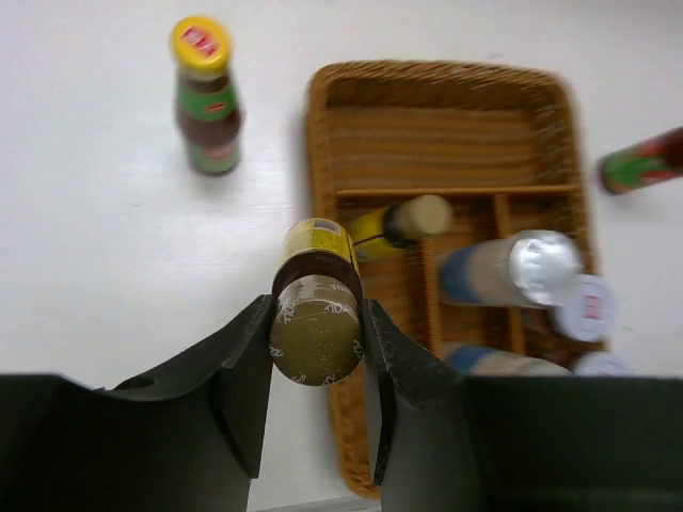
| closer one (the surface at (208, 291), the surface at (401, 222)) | The surface at (401, 222) |
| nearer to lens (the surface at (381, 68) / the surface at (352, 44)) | The surface at (381, 68) |
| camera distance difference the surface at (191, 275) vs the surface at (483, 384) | 36.2 centimeters |
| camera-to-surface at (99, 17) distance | 40.0 centimeters |
